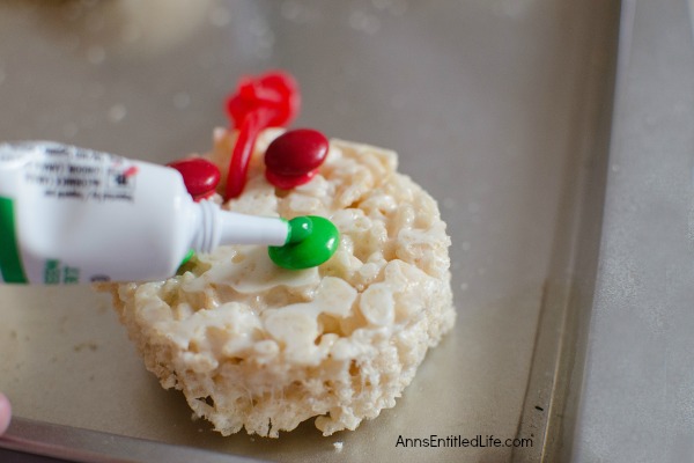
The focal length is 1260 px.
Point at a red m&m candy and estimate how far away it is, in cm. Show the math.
Position in the image: (295, 157)
Edges: (267, 179), (323, 134)
Span in the image = √((323 - 267)² + (179 - 134)²) = 72 px
Real span ≈ 1.4 cm
Distance = focal length × real span / span in the image = 1260 × 1.4 / 72 = 24.5 cm
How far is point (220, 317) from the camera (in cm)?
22.2
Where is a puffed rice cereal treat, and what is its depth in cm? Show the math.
Position in the image: (309, 311)
Edges: (163, 386), (441, 221)
Span in the image = √((441 - 163)² + (386 - 221)²) = 323 px
Real span ≈ 5.9 cm
Distance = focal length × real span / span in the image = 1260 × 5.9 / 323 = 23.0 cm
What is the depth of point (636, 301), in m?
0.241
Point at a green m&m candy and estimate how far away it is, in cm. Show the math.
Position in the image: (307, 243)
Edges: (274, 262), (336, 227)
Span in the image = √((336 - 274)² + (262 - 227)²) = 71 px
Real span ≈ 1.3 cm
Distance = focal length × real span / span in the image = 1260 × 1.3 / 71 = 23.1 cm
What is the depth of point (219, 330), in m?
0.221
